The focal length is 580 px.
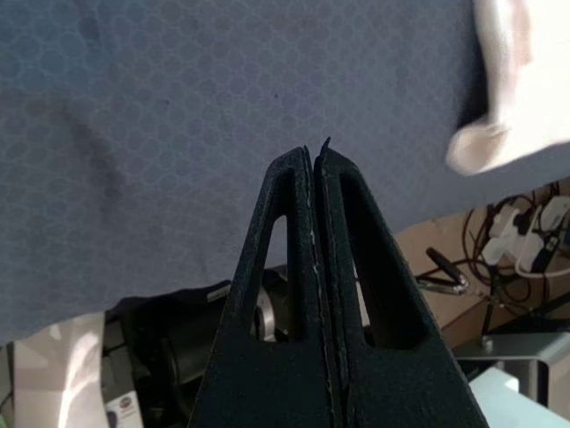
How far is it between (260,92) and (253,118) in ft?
0.033

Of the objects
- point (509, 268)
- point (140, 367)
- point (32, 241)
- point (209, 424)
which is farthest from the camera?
point (509, 268)

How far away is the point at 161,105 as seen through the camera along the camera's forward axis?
0.613 feet

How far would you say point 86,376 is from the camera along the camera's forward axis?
578 mm

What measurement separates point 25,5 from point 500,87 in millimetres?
209

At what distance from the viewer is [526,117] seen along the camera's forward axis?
0.943 ft

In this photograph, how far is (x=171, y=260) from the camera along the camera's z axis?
0.236 m

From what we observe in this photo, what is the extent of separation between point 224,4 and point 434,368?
5.61 inches

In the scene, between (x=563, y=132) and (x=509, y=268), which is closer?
(x=563, y=132)

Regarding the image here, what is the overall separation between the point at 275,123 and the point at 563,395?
1.348 feet

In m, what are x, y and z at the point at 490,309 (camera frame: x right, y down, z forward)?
(0.466, 0.215, 1.336)

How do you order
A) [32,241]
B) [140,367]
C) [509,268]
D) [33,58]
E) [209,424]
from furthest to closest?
[509,268], [140,367], [32,241], [33,58], [209,424]

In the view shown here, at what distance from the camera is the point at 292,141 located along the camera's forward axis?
0.232 m

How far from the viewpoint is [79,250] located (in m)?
0.202

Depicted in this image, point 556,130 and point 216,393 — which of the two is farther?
point 556,130

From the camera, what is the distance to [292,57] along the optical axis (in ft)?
0.694

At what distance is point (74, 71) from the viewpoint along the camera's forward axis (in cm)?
16.3

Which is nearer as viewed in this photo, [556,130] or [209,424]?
[209,424]

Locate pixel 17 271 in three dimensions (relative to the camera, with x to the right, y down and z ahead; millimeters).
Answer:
(-91, 19, 193)

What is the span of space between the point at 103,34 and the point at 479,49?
0.614ft

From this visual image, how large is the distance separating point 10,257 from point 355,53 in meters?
0.150

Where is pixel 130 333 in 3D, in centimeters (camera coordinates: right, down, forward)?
(-18.3, 14.1, 67.5)

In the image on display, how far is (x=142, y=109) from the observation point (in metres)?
0.183
